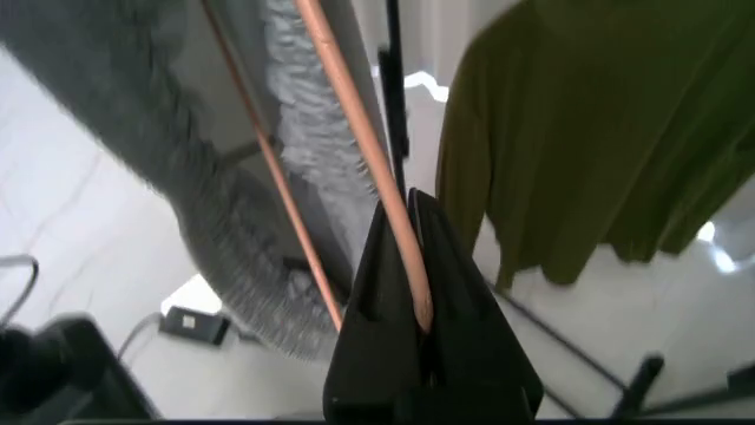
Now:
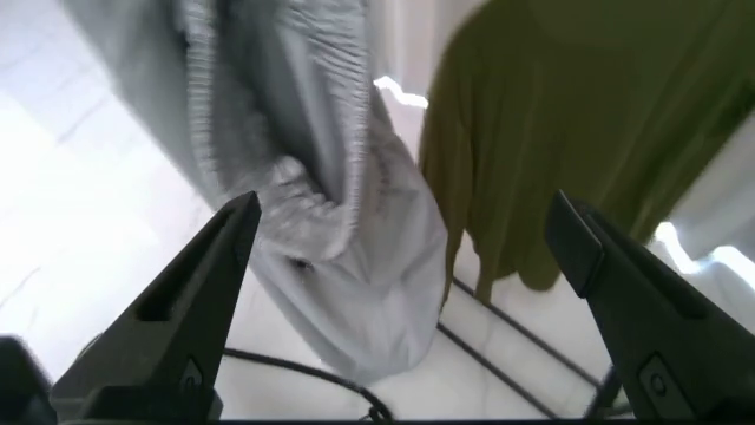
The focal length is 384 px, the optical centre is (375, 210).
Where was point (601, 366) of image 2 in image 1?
[628, 368]
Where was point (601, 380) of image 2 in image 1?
[626, 381]
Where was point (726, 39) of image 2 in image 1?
[747, 47]
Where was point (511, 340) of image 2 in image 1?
[536, 337]
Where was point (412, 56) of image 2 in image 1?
[445, 53]
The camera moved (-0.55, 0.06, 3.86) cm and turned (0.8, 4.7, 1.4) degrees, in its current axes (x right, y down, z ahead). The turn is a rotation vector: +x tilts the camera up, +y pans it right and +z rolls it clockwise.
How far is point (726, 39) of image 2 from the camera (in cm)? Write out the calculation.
Match in image 1: (747, 47)
Lens distortion: small
Without the rotation = (747, 47) rotated by (-0.8, -4.7, -1.4) degrees = (685, 56)
Parallax in x = 685 - 726 = -41 px
Pixels from centre = 685 - 375 = 310 px
Depth = (focal length * move right - pixels from centre * move ahead) / parallax = (384 * (-0.55) - 310 * 3.86) / (-41) = (-211.2 - 1196.6) / (-41) = -1407.8 / (-41) = 34.3 cm
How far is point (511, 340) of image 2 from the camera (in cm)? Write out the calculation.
Match in image 1: (536, 337)
Lens distortion: small
Without the rotation = (536, 337) rotated by (-0.8, -4.7, -1.4) degrees = (504, 336)
Parallax in x = 504 - 511 = -7 px, too small to triangulate
Depth by eye ≈ 107.3 cm
